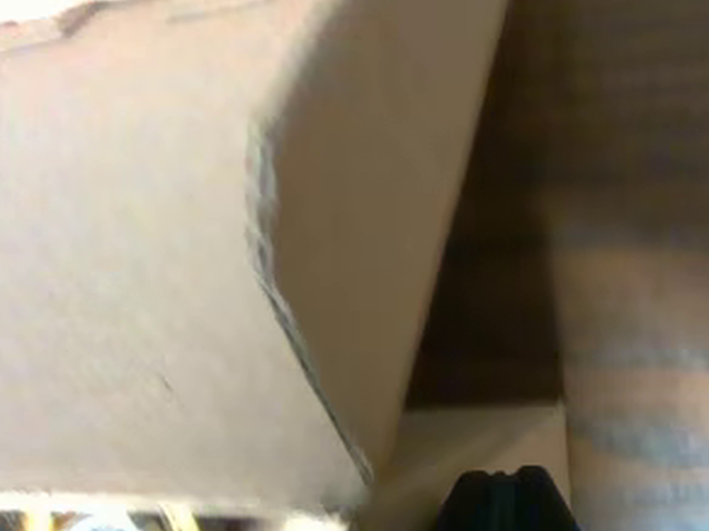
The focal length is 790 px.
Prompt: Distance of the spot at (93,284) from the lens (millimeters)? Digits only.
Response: 110

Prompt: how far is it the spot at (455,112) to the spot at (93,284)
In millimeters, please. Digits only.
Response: 56

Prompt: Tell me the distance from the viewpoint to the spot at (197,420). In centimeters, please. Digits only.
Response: 8.8

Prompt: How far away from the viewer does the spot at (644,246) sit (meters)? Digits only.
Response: 0.162

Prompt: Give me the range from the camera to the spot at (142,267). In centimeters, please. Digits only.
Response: 10.8

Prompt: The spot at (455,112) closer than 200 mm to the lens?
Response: yes

